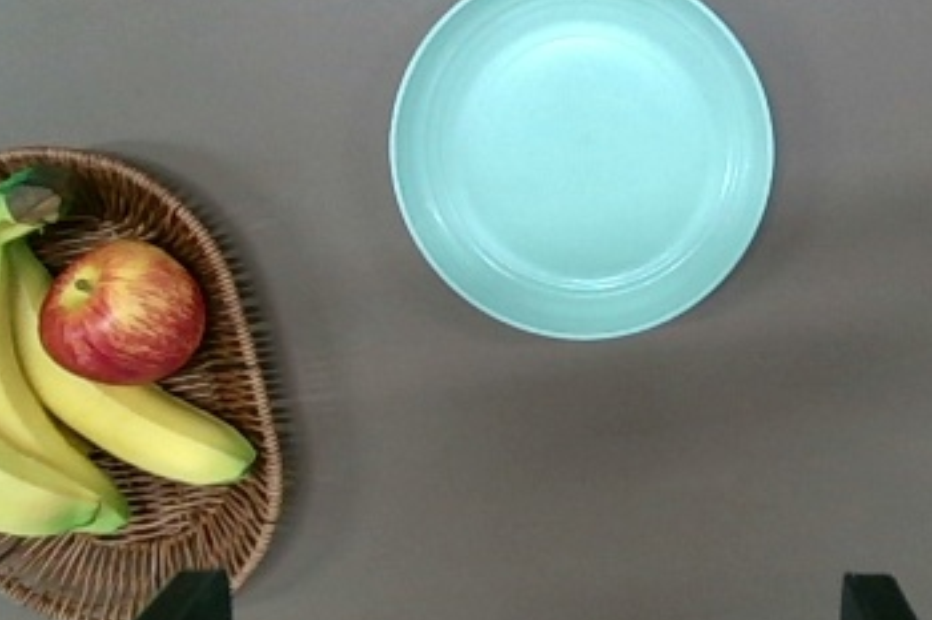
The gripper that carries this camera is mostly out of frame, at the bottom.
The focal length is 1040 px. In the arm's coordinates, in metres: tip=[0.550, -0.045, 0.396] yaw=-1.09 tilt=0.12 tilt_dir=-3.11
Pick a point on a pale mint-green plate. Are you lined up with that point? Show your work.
Pale mint-green plate: at (581, 134)
Spot straight below the gripper: (625, 176)
Gap right in the image ≈ -0.023 m
Gap up in the image ≈ 0.023 m
Image right, in the arm's axes = (cos(yaw), sin(yaw)) = (cos(-1.09), sin(-1.09)) = (0.462, -0.887)
Image up, in the arm's axes = (-sin(yaw), cos(yaw)) = (0.887, 0.462)
Move = gap right × image right + gap up × image up = -0.023 × (0.462, -0.887) + 0.023 × (0.887, 0.462) = (0.010, 0.031) m
Goal = tip + move = (0.550, -0.045) + (0.010, 0.031) = (0.560, -0.014) m
Length of the move = √(0.010² + 0.031²) = 0.033 m
Lined up (within 0.02 m)? 0.033 ≥ 0.02, so no
